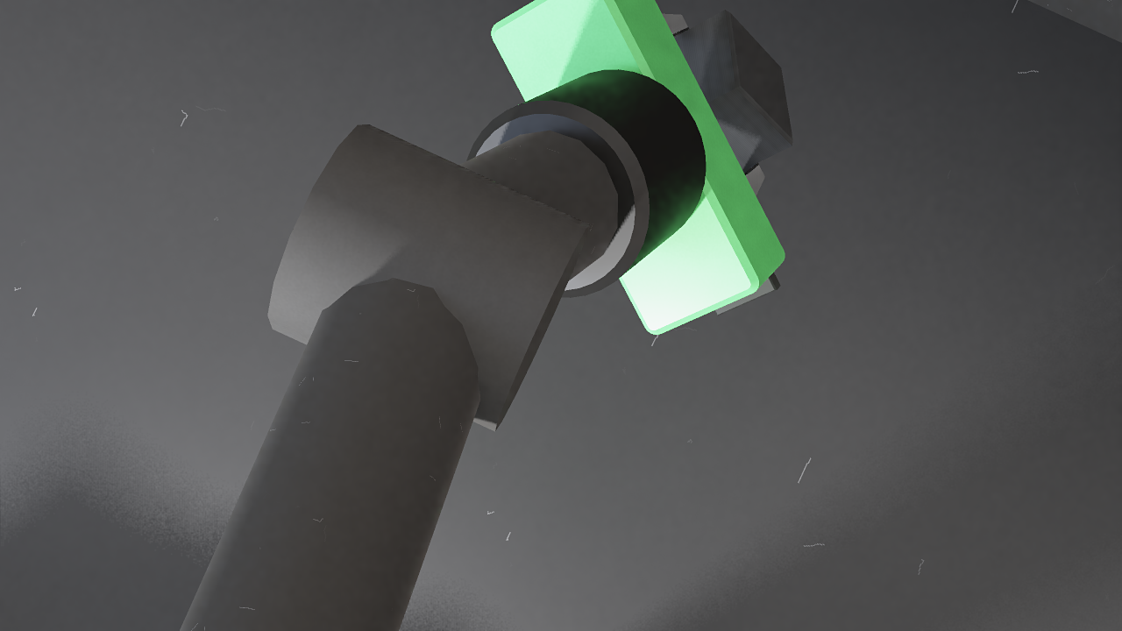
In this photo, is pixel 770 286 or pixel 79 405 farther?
pixel 79 405

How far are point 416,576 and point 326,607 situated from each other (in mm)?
29

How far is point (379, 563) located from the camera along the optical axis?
297 millimetres

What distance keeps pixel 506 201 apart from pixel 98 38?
20.94 inches

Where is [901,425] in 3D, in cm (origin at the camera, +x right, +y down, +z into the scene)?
(17.4, 5.6, 78.9)

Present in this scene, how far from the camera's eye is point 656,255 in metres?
0.470

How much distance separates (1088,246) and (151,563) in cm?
50.7

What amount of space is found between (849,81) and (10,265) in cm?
44.5

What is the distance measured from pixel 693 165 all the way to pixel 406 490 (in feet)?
0.558

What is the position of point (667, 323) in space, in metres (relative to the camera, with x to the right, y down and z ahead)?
(0.033, 0.003, 0.475)

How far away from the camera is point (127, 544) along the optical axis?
0.785 meters

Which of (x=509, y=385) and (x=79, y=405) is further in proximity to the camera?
(x=79, y=405)

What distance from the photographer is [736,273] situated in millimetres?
462

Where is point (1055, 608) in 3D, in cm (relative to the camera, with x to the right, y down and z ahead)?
(25.1, 14.8, 78.1)

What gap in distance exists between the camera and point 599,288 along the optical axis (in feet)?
1.379

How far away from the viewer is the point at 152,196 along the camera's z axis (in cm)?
79.9

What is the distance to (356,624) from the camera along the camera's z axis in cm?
28.9

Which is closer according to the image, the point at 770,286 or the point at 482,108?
the point at 770,286

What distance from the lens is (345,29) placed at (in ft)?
2.644

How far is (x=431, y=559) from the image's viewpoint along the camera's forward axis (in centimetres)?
78.4

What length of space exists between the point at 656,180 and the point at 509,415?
1.279ft

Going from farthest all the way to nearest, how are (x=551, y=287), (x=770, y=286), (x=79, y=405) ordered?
(x=79, y=405), (x=770, y=286), (x=551, y=287)

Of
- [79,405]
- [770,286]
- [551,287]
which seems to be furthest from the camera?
[79,405]
